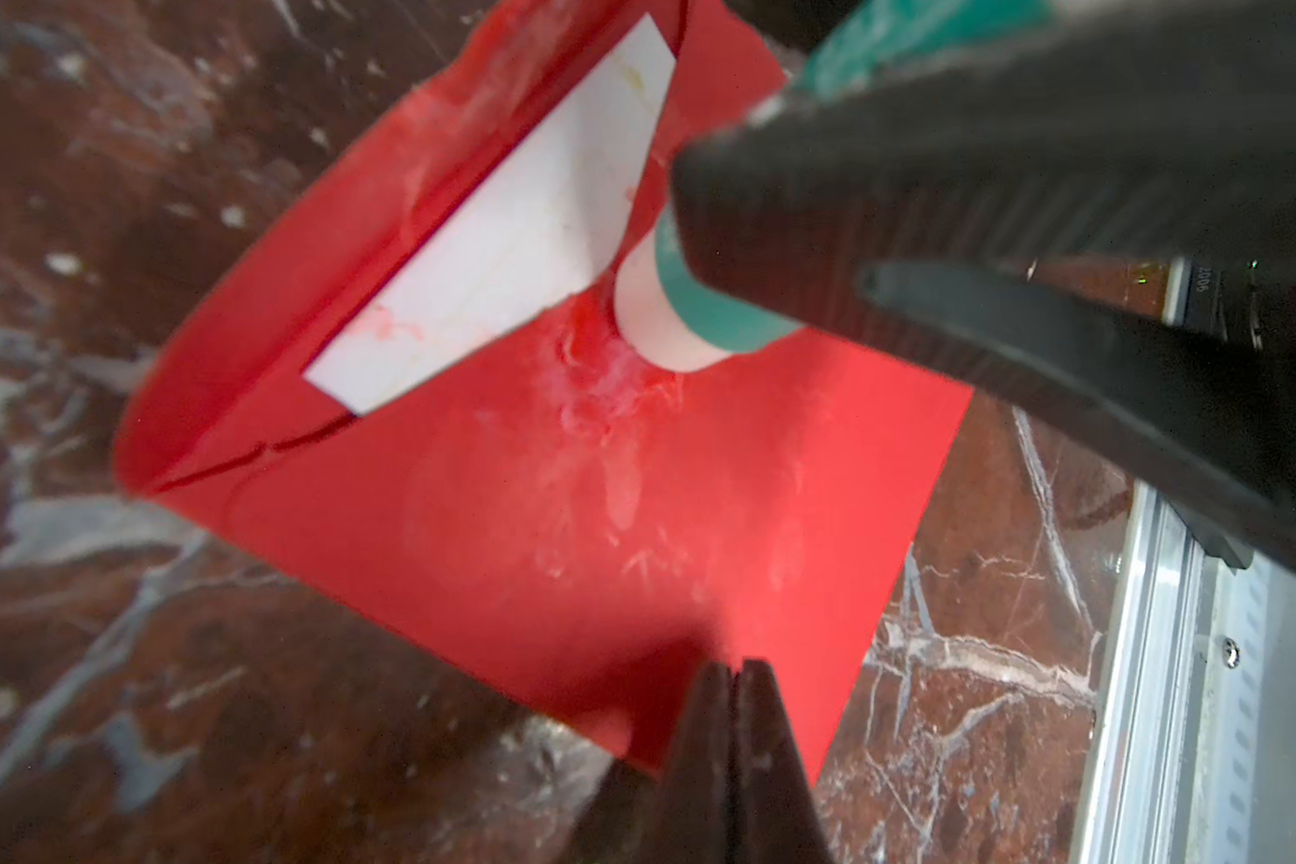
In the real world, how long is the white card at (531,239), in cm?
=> 6.5 cm.
